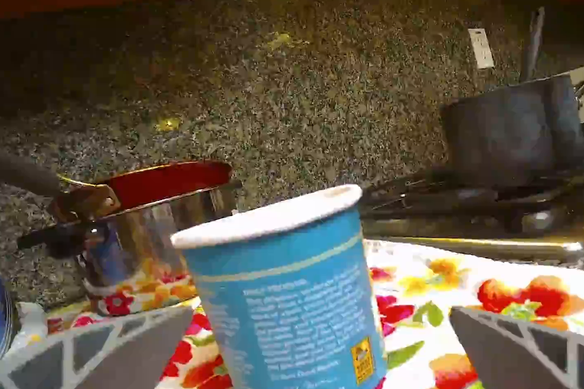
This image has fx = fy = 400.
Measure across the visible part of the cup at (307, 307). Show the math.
Physical size ≈ 6.7 cm
Edges: (214, 334), (372, 289)
Apparent size = √((372 - 214)² + (334 - 289)²) = 164 px
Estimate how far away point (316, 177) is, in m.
0.799
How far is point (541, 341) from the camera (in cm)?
8.3
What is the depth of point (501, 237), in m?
0.302
